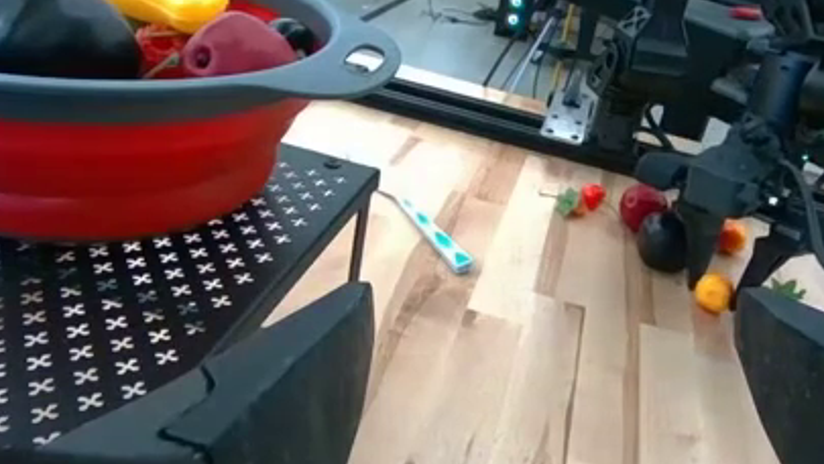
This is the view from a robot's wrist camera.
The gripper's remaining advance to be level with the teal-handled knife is 11.7 inches.
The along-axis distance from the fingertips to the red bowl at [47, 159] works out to 3.5 inches.
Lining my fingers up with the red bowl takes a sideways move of 5.7 inches left.
